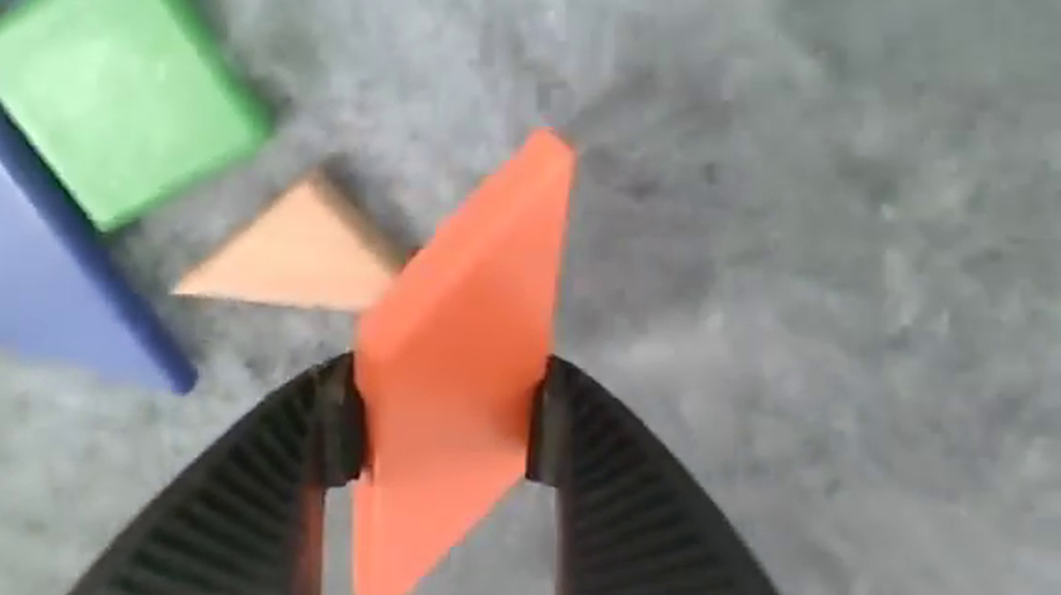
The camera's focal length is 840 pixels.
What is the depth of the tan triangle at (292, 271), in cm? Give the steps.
Actual size ≈ 2.1 cm
Edge pixels: (249, 222), (325, 309)
Size in pixels = sqrt((325 - 249)^2 + (309 - 222)^2) = 116 px
Depth = focal length * actual size / size in pixels = 840 * 2.1 / 116 = 15.2 cm
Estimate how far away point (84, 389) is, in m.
0.17
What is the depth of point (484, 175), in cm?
14.7
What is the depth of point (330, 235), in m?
0.14
